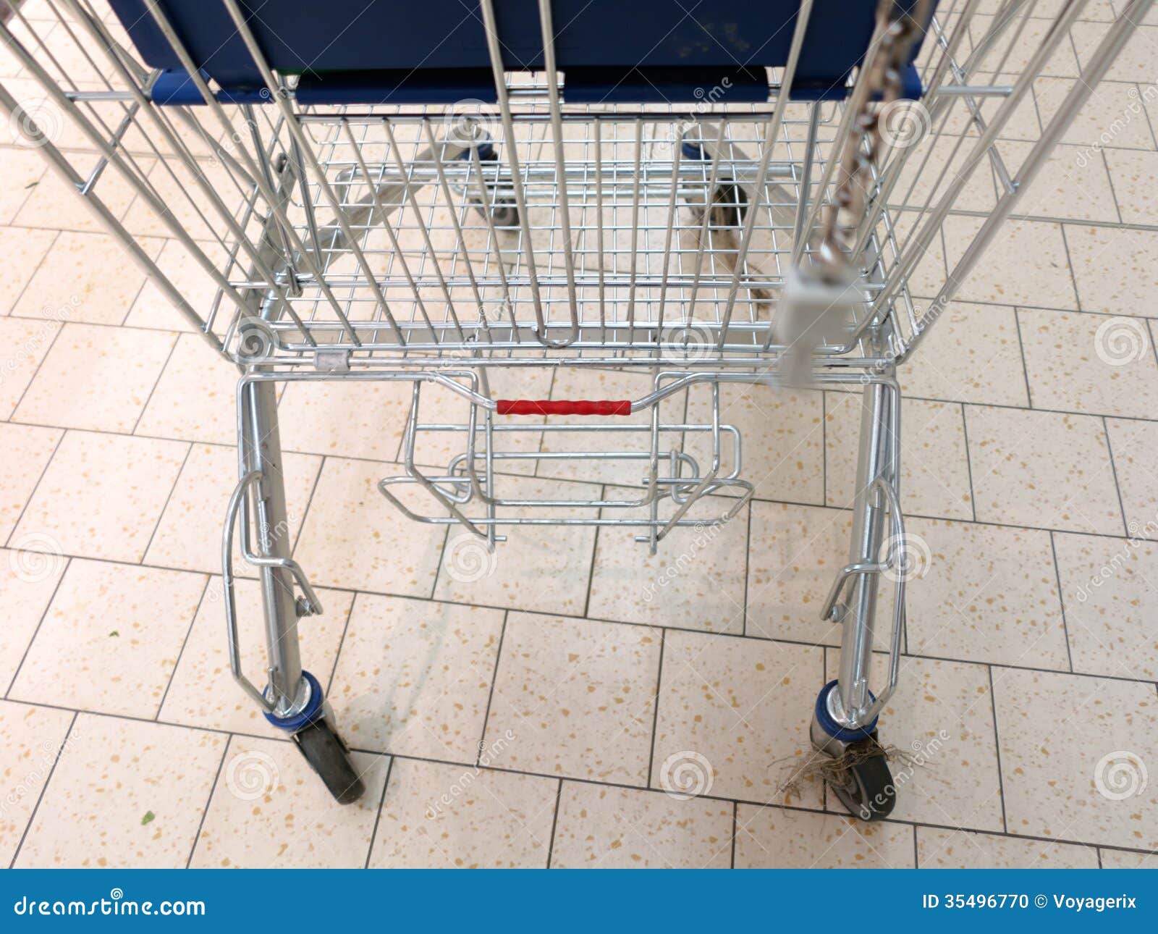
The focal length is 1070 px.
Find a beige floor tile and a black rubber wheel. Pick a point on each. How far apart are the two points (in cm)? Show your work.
Beige floor tile: pixel (123, 795), depth ≈ 121.8 cm
Black rubber wheel: pixel (330, 760), depth ≈ 115.4 cm
Gap in the image plane ≈ 25.8 cm
Depth gap = 121.8 - 115.4 = 6.4 cm
Straight-line distance = sqrt(gap in the image plane^2 + depth gap^2) = sqrt(25.8^2 + 6.4^2) = 26.6 cm
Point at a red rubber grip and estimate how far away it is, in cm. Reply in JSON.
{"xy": [563, 407], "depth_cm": 99.1}
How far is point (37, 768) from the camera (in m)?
1.234
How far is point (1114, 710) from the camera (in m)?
1.235
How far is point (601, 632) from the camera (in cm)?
129.3
